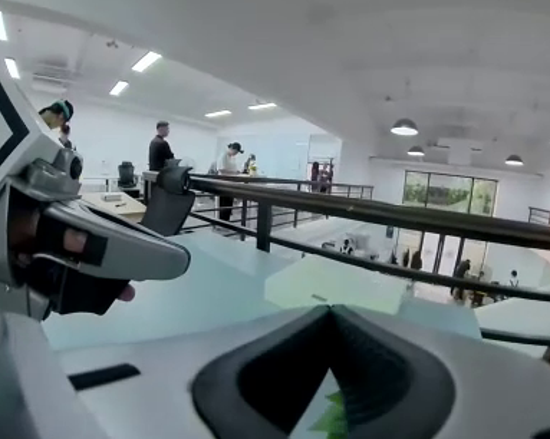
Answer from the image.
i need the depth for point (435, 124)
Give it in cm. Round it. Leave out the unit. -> 473
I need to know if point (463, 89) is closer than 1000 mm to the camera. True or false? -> false
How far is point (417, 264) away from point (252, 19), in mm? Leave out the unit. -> 8253
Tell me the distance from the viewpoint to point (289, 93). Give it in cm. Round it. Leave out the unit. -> 316
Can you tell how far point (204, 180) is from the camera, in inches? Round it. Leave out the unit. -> 50
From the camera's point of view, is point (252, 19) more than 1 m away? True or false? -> true
